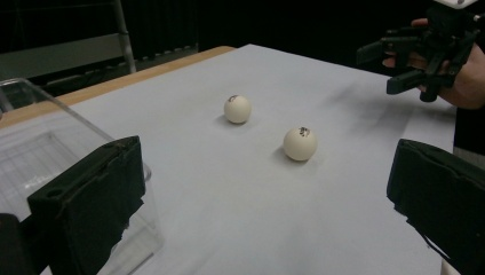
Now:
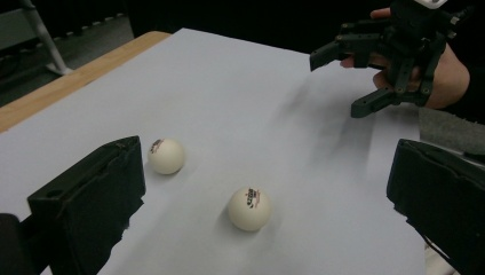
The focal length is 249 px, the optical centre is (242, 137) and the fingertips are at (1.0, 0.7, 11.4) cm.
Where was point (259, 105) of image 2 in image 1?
[310, 95]
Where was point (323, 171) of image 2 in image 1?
[360, 139]
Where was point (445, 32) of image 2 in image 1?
[471, 29]
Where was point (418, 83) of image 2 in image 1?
[449, 72]
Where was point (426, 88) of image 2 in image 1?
[451, 71]
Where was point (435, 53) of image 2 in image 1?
[463, 48]
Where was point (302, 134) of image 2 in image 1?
[345, 115]
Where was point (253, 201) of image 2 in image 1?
[304, 133]
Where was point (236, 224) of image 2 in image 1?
[289, 154]
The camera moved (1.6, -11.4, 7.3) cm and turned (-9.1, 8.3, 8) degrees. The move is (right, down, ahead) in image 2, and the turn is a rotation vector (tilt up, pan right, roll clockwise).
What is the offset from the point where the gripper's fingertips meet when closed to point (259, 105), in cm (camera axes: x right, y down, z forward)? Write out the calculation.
In image 1: (310, 95)
Lens distortion: small
With the camera's turn undone = (310, 95) rotated by (9.1, -8.3, -8) degrees = (265, 48)
Parallax in y = 48 - 105 = -57 px
Pixels from centre = 48 - 137 = -89 px
Depth = (focal length * move down - pixels from centre * move ahead) / parallax = (249 * (-11.4) - (-89) * 7.3) / (-57) = (-2838.6 - (-649.7)) / (-57) = -2188.9 / (-57) = 38.4 cm
Right of the camera = (x - centre x) * depth / focal length = (259 - 242) * 38.4 / 249 = 2.6 cm
Down from the camera = (y - centre y) * depth / focal length = (105 - 137) * 38.4 / 249 = -4.9 cm
Offset = (right, down, depth) - fingertips = (2.6, -4.9, 38.4) - (1.0, 0.7, 11.4) = (1.6, -5.6, 27.0) cm
Would closing now pinch that exact spot? no
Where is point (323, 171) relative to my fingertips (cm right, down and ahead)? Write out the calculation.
In image 1: (360, 139)
Lens distortion: small
With the camera's turn undone = (360, 139) rotated by (9.1, -8.3, -8) degrees = (316, 87)
Parallax in y = 87 - 171 = -84 px
Pixels from centre = 87 - 137 = -50 px
Depth = (focal length * move down - pixels from centre * move ahead) / parallax = (249 * (-11.4) - (-50) * 7.3) / (-84) = (-2838.6 - (-365)) / (-84) = -2473.6 / (-84) = 29.4 cm
Right of the camera = (x - centre x) * depth / focal length = (323 - 242) * 29.4 / 249 = 9.6 cm
Down from the camera = (y - centre y) * depth / focal length = (171 - 137) * 29.4 / 249 = 4.0 cm
Offset = (right, down, depth) - fingertips = (9.6, 4.0, 29.4) - (1.0, 0.7, 11.4) = (8.6, 3.3, 18.0) cm
Would closing now pinch that exact spot? no
